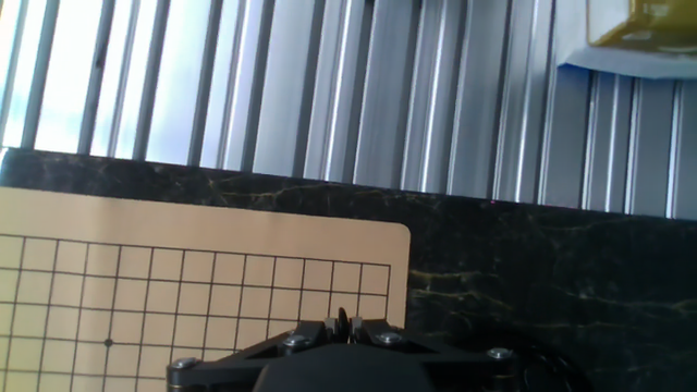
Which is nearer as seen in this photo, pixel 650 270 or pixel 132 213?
pixel 132 213

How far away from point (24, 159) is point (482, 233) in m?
0.356

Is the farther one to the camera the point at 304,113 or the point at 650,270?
the point at 650,270

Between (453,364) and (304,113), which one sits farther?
(304,113)

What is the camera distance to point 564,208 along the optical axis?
1.364 ft

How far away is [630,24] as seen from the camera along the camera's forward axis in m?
0.342

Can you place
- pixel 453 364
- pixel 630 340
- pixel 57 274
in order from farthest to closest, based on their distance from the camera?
pixel 630 340
pixel 57 274
pixel 453 364

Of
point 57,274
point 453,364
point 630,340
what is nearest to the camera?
point 453,364

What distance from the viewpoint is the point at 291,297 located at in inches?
15.03

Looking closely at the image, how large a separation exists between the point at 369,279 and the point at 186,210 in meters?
0.151

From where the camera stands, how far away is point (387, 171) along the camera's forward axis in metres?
0.401

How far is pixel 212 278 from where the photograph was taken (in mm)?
375

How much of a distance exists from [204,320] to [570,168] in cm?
32.3

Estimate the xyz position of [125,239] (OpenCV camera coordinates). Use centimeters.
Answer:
(-16.9, 3.6, 36.9)

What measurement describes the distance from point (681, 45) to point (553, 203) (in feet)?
0.492

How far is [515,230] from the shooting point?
409 millimetres

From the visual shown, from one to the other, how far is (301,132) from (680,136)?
1.092 ft

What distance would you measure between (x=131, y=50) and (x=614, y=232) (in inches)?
16.54

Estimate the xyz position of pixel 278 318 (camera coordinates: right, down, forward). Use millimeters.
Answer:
(-57, 98, 380)

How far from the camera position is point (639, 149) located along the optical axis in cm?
43.0

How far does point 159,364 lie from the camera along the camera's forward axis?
367 millimetres

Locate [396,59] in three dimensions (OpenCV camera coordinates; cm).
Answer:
(3.8, -10.9, 40.8)

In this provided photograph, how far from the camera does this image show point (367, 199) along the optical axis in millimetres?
395
